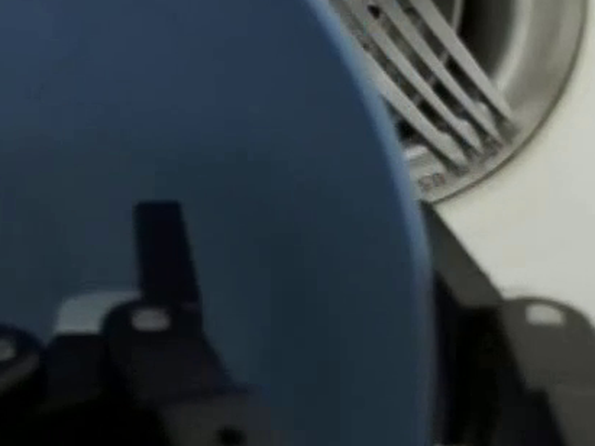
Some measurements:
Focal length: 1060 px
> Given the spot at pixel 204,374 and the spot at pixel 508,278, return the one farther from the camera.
the spot at pixel 508,278
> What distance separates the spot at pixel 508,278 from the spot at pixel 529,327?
10.0 cm
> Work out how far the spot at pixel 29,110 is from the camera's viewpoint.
18.1 cm
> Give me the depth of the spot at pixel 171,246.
14.8 cm
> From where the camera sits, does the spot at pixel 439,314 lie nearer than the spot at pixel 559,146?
yes
